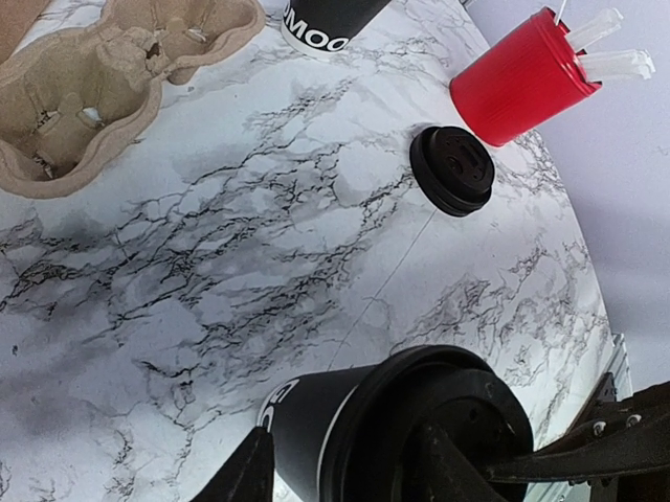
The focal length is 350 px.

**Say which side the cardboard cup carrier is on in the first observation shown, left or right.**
left

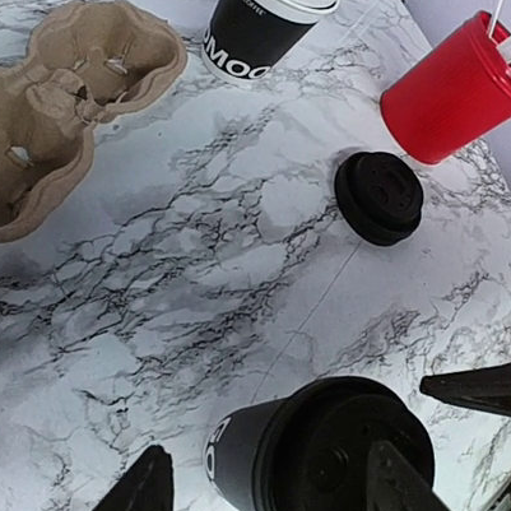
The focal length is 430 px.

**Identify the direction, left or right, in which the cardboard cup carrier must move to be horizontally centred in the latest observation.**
right

